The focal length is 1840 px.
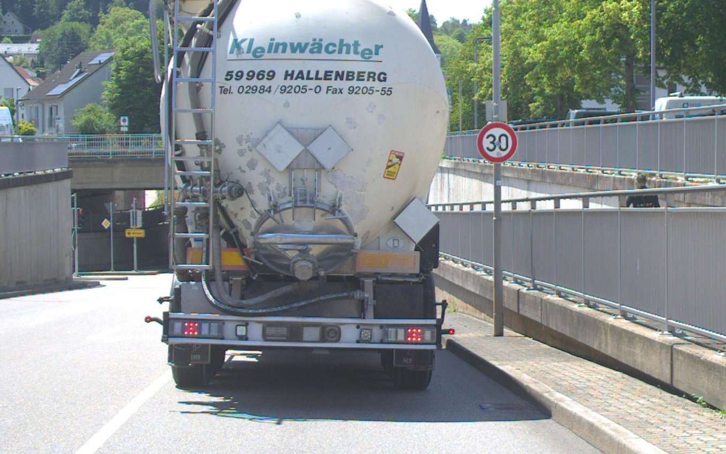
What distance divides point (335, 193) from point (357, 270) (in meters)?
0.92

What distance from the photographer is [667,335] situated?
1690 cm

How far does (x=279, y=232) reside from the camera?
609 inches

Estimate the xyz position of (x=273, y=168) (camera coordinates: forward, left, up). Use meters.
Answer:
(15.35, 0.74, 0.48)

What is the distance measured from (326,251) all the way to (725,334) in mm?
3312

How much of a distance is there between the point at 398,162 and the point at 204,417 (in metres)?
2.66

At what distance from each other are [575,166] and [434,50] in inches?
1335

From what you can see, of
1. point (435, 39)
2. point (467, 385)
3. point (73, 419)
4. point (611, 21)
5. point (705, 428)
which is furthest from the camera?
point (611, 21)

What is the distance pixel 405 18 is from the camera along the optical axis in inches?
617

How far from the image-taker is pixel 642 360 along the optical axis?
56.5ft

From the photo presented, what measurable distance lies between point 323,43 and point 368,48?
1.25ft

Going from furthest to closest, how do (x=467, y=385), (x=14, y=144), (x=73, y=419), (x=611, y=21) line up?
1. (x=14, y=144)
2. (x=611, y=21)
3. (x=467, y=385)
4. (x=73, y=419)

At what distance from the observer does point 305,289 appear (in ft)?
51.4

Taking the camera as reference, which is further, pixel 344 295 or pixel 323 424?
pixel 344 295

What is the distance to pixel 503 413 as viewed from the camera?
627 inches

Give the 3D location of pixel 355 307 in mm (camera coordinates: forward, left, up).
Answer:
(15963, 64, -693)

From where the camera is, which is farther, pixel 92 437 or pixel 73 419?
pixel 73 419

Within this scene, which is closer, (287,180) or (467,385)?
(287,180)

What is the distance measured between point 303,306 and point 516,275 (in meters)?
15.5

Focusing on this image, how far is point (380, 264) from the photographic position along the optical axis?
51.9 ft

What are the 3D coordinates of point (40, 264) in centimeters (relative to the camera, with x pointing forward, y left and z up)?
(6178, 1078, -125)

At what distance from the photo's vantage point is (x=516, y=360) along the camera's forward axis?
70.5 ft

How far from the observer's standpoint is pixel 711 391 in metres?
14.2
